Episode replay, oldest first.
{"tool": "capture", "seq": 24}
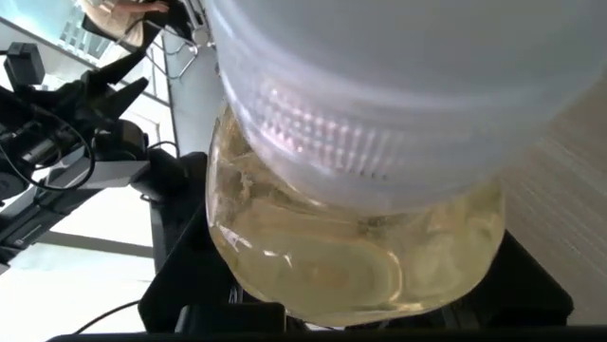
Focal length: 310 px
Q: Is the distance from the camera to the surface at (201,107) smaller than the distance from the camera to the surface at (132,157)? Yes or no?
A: No.
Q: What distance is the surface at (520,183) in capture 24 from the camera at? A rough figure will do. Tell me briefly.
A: Looks like 348 mm.
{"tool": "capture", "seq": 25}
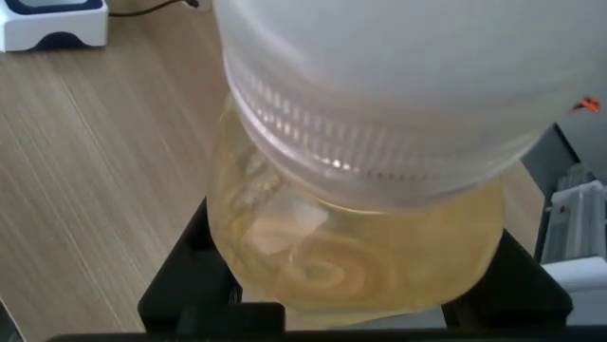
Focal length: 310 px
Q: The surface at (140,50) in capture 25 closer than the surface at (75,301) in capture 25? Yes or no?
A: No.
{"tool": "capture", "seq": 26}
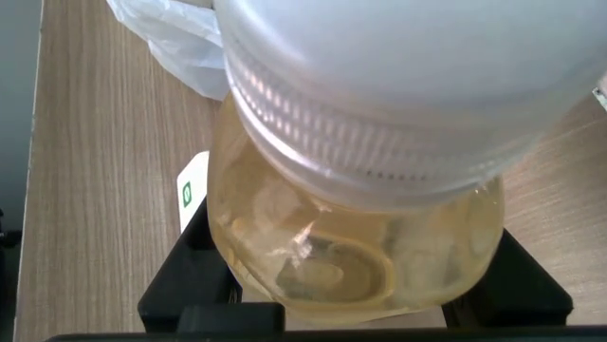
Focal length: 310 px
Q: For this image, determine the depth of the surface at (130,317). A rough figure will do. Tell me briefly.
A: The depth is 207 mm.
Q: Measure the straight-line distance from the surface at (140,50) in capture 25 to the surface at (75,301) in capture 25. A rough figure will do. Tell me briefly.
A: Around 346 mm, point to point.
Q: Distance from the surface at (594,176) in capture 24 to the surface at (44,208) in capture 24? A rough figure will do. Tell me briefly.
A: Best guess: 701 mm.
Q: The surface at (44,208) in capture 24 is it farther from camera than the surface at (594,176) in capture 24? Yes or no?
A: Yes.
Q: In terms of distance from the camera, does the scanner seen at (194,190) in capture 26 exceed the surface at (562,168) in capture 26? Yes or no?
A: No.
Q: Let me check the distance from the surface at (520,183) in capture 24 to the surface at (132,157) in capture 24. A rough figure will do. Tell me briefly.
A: Estimated: 526 mm.
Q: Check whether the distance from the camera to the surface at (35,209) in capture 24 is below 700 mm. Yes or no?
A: Yes.
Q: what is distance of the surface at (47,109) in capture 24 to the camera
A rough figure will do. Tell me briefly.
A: It's roughly 403 mm from the lens.
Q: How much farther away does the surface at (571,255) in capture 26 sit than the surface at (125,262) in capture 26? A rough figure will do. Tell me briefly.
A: 114 mm more distance.
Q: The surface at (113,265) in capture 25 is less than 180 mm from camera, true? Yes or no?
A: No.
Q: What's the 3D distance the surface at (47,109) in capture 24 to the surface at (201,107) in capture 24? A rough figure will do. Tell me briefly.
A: About 2036 mm apart.
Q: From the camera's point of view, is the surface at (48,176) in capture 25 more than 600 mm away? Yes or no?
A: No.
